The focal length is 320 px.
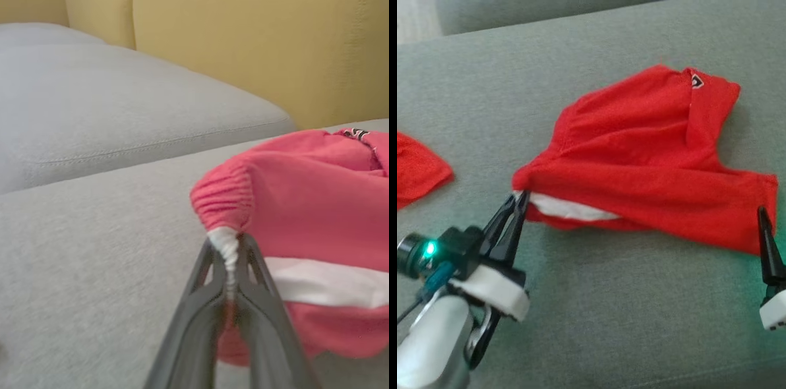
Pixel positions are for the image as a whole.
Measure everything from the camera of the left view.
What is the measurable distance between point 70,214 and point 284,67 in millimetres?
636

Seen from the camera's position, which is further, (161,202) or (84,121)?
(84,121)

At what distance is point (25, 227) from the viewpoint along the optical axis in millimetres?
253

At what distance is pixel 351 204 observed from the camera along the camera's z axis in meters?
0.140

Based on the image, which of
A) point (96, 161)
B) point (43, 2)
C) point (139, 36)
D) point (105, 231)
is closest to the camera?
point (105, 231)

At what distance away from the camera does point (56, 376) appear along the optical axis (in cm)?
14.6

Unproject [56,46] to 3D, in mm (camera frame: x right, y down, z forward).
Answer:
(-486, -524, 1232)

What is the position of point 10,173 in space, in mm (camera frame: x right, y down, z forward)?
(-264, -29, 494)

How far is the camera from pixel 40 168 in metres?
0.474

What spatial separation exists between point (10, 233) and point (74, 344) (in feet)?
0.407

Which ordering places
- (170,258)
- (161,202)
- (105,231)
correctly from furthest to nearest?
(161,202), (105,231), (170,258)

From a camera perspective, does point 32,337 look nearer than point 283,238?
No

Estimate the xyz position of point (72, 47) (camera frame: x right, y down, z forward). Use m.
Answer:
(-0.431, -0.523, 1.230)

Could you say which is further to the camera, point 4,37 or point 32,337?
point 4,37

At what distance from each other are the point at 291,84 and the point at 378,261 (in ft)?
2.181

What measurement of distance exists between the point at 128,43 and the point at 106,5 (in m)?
0.279

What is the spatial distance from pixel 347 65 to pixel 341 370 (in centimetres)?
63.2

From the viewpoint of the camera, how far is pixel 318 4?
2.072ft

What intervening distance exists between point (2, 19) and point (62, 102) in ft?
7.061

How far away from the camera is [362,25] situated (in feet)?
1.932

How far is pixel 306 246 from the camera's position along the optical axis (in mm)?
140

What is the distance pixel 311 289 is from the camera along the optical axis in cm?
12.4

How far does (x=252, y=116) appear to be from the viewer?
0.634 metres
